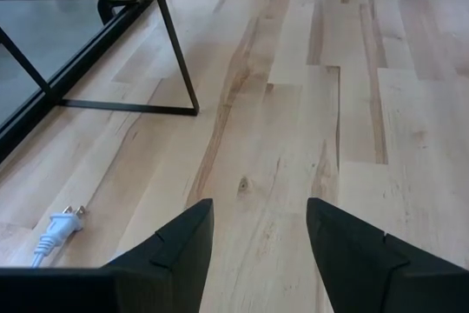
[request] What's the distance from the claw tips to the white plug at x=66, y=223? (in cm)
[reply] 19.9
